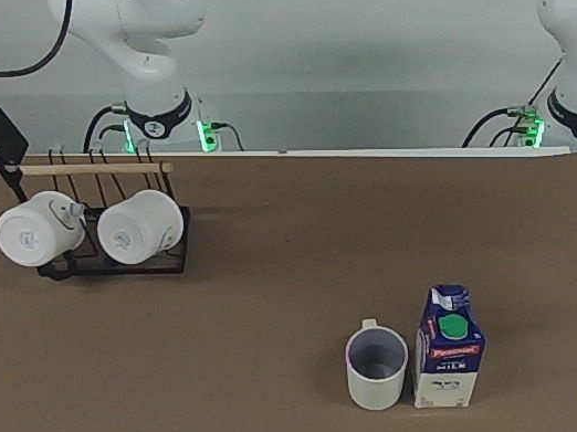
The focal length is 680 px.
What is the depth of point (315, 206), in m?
1.18
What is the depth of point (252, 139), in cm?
200.7
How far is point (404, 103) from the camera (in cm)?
194.3
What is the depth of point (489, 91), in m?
1.92
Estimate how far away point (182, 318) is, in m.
1.03
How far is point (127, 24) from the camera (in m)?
1.10
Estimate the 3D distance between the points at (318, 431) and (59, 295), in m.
0.47
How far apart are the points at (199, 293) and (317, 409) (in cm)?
27.6
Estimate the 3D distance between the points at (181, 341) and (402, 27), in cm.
110.6
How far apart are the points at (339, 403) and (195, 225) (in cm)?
40.7
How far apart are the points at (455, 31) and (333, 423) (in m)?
1.21
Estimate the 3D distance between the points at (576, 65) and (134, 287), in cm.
85.1
